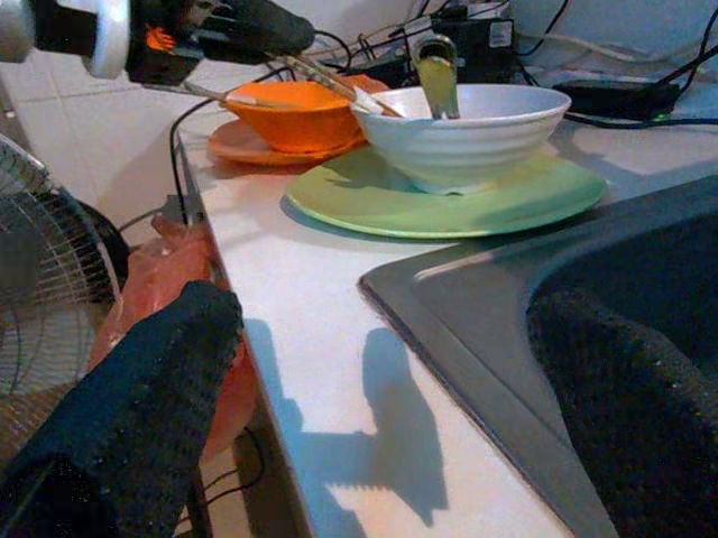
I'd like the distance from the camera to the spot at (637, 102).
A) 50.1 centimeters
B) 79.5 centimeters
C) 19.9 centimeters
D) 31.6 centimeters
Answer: A) 50.1 centimeters
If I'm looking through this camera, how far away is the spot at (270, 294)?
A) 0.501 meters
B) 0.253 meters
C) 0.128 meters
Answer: B) 0.253 meters
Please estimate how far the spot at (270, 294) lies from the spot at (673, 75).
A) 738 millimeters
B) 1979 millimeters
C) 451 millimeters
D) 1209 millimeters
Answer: C) 451 millimeters
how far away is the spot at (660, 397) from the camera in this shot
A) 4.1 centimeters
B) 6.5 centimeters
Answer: B) 6.5 centimeters
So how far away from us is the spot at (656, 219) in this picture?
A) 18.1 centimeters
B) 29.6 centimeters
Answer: B) 29.6 centimeters
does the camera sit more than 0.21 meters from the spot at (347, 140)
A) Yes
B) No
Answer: A) Yes
